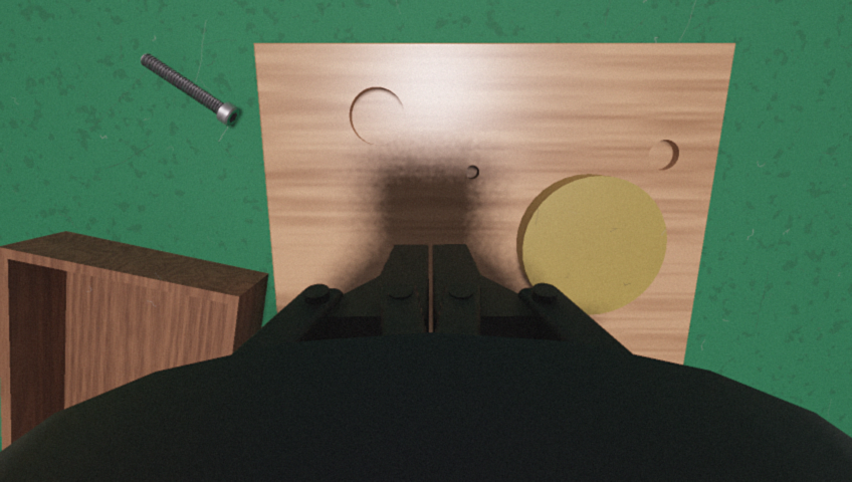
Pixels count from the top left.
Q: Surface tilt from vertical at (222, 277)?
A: 0 degrees
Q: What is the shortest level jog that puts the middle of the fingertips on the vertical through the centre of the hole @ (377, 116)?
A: 2 inches
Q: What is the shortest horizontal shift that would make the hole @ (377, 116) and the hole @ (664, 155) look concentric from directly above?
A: 4 inches
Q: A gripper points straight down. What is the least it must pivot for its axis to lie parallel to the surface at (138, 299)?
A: 90 degrees
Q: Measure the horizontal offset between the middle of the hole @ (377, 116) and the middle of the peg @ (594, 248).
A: 3 inches
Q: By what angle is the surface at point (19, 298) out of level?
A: 90 degrees
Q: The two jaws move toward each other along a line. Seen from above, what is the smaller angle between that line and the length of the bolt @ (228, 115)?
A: 35 degrees
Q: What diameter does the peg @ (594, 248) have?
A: 2 inches
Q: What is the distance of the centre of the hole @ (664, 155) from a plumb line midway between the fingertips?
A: 3 inches
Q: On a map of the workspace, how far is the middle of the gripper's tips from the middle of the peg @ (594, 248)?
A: 2 inches
